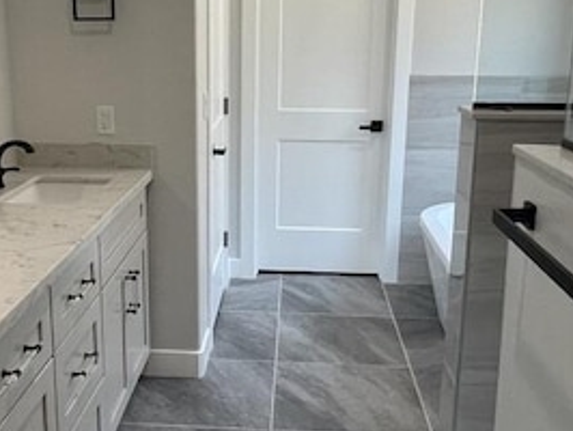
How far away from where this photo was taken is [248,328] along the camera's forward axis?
12.3 feet

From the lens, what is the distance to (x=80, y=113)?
2.92 meters

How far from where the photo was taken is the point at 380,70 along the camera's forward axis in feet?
14.0

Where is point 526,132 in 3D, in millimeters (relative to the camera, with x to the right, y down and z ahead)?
(730, -255, 2274)

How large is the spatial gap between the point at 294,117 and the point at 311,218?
2.11ft

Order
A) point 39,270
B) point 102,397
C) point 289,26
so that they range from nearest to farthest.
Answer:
point 39,270
point 102,397
point 289,26

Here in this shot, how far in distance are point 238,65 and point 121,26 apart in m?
1.43

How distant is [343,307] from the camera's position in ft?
13.4

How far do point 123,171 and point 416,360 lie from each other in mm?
1631

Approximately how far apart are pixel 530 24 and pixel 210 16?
163cm

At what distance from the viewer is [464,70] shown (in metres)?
4.21

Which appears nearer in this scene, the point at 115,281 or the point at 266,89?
the point at 115,281

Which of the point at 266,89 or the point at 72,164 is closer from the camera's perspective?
the point at 72,164

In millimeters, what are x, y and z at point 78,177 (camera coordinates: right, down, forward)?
(-821, -149, 2801)

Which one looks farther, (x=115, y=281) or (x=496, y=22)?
(x=496, y=22)

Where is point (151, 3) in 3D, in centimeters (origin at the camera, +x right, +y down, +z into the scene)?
(-53, -83, 281)

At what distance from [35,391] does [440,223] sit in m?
2.63

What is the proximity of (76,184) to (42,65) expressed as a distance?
53 centimetres

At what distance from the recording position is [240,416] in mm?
2900

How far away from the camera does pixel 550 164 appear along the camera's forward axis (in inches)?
56.0

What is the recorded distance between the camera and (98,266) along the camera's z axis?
2255 mm

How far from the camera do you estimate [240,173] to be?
4.38 metres

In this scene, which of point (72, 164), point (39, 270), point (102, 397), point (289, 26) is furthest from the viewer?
point (289, 26)
